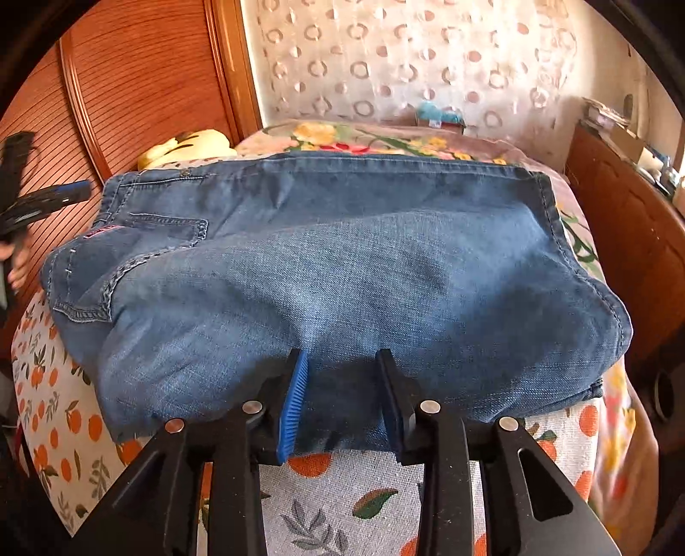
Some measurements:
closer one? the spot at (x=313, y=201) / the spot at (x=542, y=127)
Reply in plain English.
The spot at (x=313, y=201) is in front.

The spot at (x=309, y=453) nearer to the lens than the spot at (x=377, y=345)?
Yep.

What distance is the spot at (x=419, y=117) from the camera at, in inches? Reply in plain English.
I'd estimate 55.5 inches.

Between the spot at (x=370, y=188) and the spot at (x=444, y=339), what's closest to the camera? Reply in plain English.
The spot at (x=444, y=339) is nearer.

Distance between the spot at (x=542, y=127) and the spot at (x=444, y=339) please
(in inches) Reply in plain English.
Roughly 76.3 inches.

